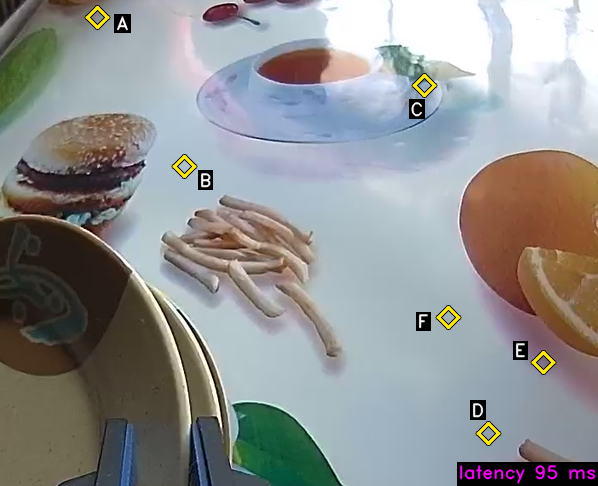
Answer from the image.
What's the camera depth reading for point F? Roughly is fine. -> 15 cm
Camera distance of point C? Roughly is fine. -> 21 cm
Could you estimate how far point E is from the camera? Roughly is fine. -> 14 cm
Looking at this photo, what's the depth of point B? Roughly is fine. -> 22 cm
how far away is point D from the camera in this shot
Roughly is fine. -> 13 cm
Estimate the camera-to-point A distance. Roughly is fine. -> 32 cm
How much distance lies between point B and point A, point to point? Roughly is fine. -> 18 cm
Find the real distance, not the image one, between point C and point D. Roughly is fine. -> 14 cm
